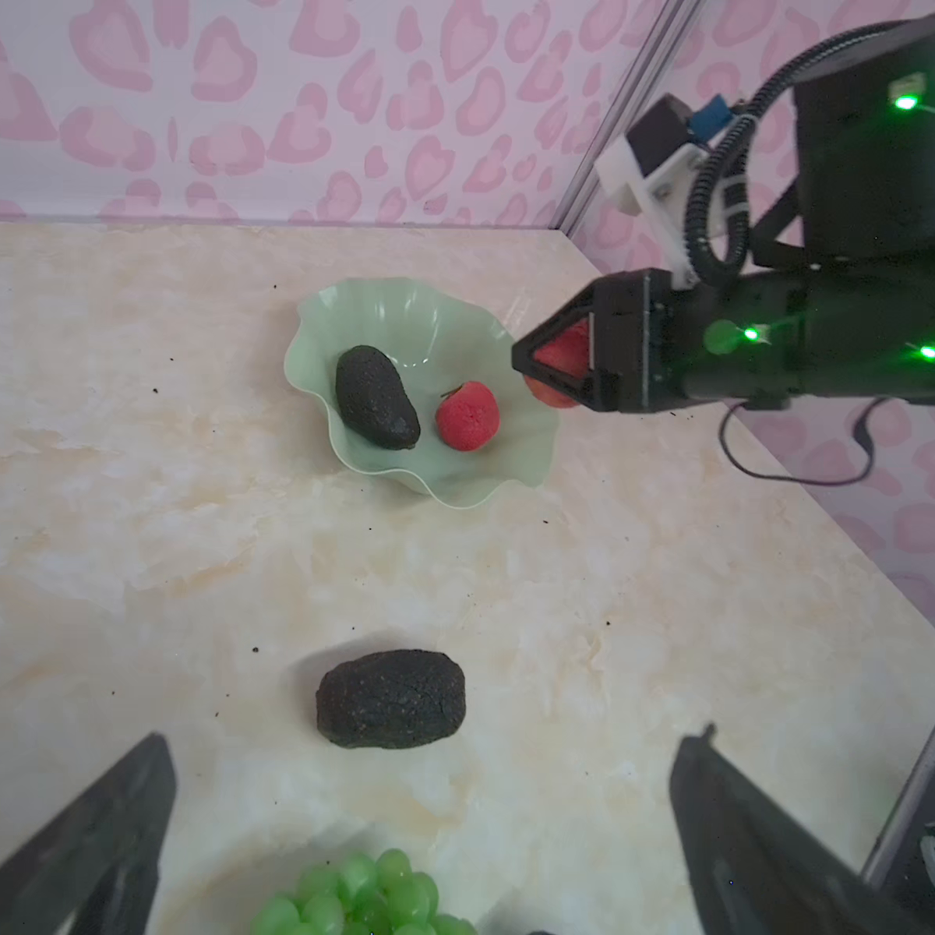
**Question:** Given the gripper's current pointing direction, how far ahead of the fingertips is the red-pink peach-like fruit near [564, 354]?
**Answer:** Along the gripper's pointing direction, the red-pink peach-like fruit near [564, 354] lies ahead of the fingertips by 24.6 centimetres.

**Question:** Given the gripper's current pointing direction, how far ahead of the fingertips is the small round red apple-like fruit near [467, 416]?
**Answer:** Along the gripper's pointing direction, the small round red apple-like fruit near [467, 416] lies ahead of the fingertips by 34.1 centimetres.

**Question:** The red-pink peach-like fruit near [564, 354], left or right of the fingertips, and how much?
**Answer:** Lining my fingers up with the red-pink peach-like fruit near [564, 354] takes a sideways move of 9.0 centimetres to the right.

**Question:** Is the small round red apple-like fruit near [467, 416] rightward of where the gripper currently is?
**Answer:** yes

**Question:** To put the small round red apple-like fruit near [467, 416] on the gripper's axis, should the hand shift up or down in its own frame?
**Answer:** For pointing at the small round red apple-like fruit near [467, 416], the required vertical shift in gripper coordinates is down.

